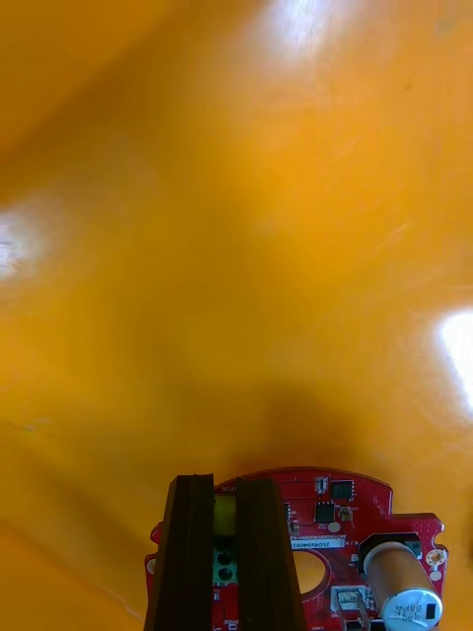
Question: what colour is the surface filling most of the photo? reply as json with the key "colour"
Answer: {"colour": "orange"}

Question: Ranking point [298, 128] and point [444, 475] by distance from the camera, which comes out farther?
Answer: point [444, 475]

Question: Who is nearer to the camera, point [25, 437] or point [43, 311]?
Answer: point [43, 311]

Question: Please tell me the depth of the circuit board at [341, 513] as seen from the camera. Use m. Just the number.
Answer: 0.119

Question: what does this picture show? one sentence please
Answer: a dark gripper in front of a red circuit board on a shiny orange surface.

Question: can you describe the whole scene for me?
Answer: most of the view is a glossy orange surface with some bright reflections and soft shadows. at the bottom there's a red circuit board with a silver cylindrical component and small dark chips on it. two dark gripper fingers reach in from the bottom edge, covering part of the board.

